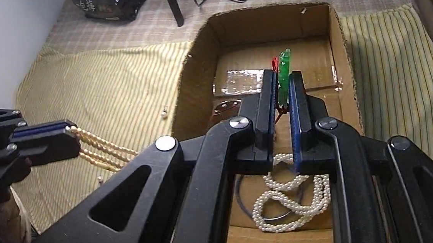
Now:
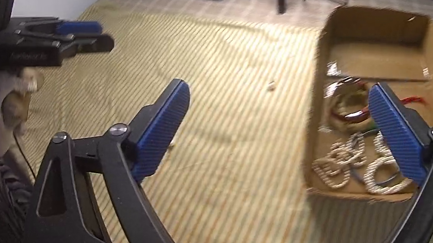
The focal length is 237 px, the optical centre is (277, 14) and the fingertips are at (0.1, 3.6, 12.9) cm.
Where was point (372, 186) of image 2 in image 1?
[261, 224]
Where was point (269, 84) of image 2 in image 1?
[163, 112]
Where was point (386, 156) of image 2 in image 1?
[273, 190]
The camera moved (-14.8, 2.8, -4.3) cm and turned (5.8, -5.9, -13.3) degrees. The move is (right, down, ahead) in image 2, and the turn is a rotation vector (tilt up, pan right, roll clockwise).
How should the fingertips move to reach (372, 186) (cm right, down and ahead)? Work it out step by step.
In image 1: (261, 224)
Lens distortion: too large to triangulate
Depth by eye ~ 18.7 cm
Right of the camera ~ 10.1 cm
Down from the camera ~ 18.3 cm
Offset = (right, down, depth) - fingertips = (10.1, 18.3, 18.7) - (0.1, 3.6, 12.9) = (10.0, 14.7, 5.8) cm
If I closed now, would that point be between the fingertips? no
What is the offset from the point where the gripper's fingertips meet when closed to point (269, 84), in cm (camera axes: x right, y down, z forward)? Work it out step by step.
In image 1: (163, 112)
Lens distortion: too large to triangulate
Depth by eye ~ 32.7 cm
Right of the camera ~ -1.2 cm
Down from the camera ~ 10.0 cm
Offset = (right, down, depth) - fingertips = (-1.2, 10.0, 32.7) - (0.1, 3.6, 12.9) = (-1.3, 6.4, 19.8) cm
If I closed now, would that point be between the fingertips? no
